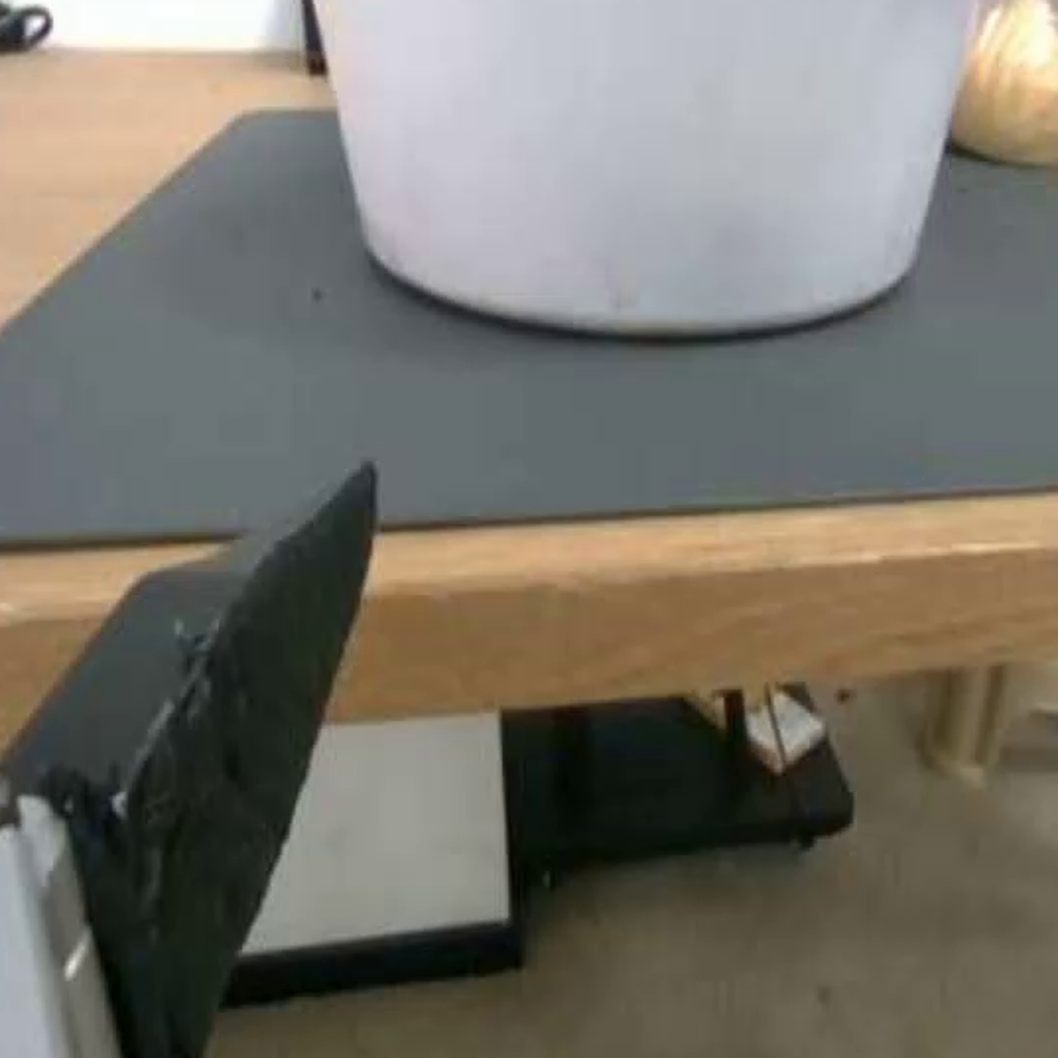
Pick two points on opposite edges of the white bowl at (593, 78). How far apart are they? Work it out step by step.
True span: about 18.6 cm
Edge pixels: (329, 66), (953, 96)
Span in pixels = sqrt((953 - 329)^2 + (96 - 66)^2) = 625 px
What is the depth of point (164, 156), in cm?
45.1
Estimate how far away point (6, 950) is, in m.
0.07
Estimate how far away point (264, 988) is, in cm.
106.2
